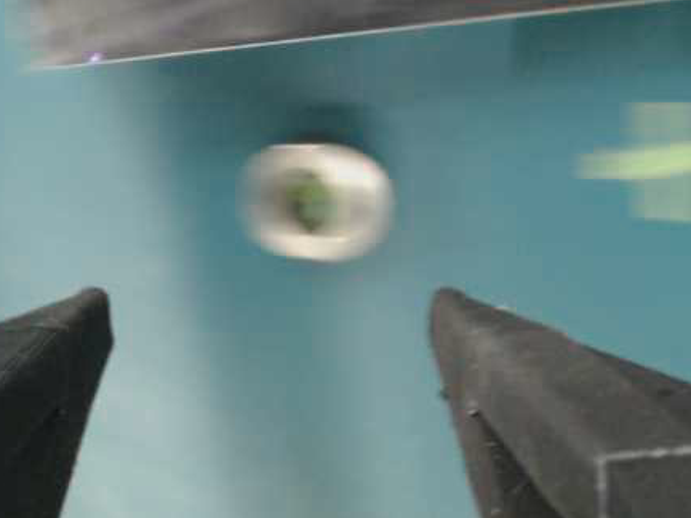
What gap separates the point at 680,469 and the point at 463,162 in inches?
5.26

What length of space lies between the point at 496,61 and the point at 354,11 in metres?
0.040

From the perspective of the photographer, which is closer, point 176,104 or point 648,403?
point 648,403

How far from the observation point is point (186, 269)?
22.7cm

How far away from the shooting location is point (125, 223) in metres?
0.223

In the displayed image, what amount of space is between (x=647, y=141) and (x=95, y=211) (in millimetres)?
116

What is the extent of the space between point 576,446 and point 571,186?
0.406 feet

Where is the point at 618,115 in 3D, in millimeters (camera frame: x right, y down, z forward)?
(54, -29, 213)

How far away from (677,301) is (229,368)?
9.9cm

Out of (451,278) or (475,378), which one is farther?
(451,278)

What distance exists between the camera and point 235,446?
0.794ft

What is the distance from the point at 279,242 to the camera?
0.214m

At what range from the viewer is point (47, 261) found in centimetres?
22.6

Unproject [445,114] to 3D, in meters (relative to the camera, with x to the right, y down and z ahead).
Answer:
(0.020, -0.029, 0.214)

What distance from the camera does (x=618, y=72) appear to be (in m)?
0.210

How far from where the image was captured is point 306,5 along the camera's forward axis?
0.594ft

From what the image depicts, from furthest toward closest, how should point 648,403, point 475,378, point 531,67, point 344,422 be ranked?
point 344,422 → point 531,67 → point 475,378 → point 648,403

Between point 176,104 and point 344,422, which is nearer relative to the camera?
point 176,104

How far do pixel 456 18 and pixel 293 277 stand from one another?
0.232ft

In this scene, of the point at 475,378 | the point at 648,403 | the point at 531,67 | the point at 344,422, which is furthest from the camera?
the point at 344,422

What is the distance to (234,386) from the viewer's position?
0.236 meters

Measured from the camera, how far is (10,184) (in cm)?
22.0

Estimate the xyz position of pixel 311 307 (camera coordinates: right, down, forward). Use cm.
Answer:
(-0.8, 1.1, 22.9)
